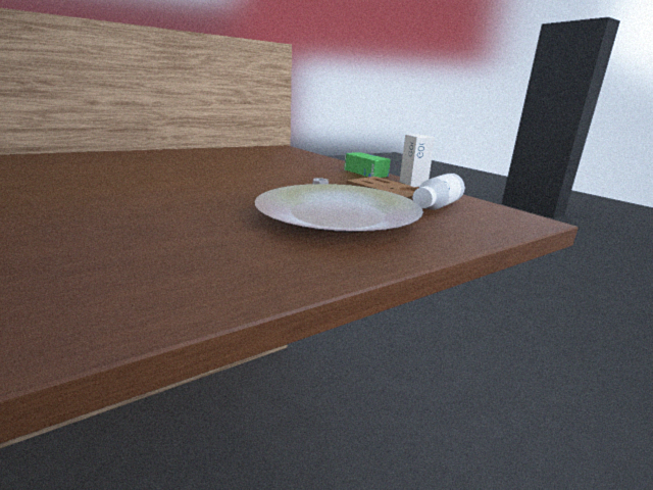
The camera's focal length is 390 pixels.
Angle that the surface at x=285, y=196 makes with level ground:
16 degrees
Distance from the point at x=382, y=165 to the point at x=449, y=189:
0.24m
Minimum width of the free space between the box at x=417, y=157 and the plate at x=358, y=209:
0.13m
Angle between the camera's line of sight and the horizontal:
22 degrees
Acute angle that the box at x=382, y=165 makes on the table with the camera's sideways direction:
54 degrees
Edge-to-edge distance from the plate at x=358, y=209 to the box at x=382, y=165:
0.16m
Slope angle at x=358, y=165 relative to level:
90 degrees
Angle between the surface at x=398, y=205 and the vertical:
74 degrees
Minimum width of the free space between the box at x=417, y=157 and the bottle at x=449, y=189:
0.08m
